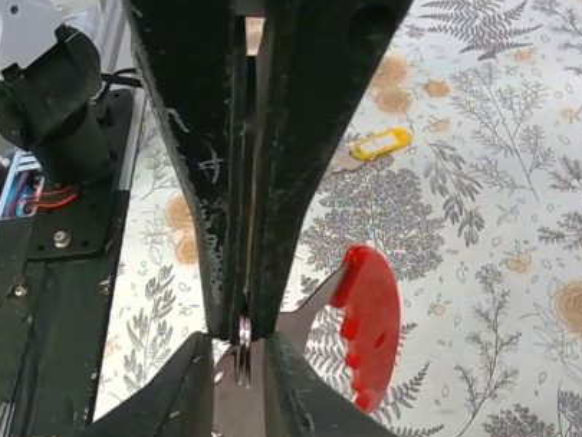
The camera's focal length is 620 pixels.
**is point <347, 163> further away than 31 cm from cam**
yes

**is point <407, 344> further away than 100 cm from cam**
no

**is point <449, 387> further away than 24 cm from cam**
yes

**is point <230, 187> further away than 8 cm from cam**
yes

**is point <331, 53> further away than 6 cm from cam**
yes

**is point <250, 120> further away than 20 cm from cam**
no

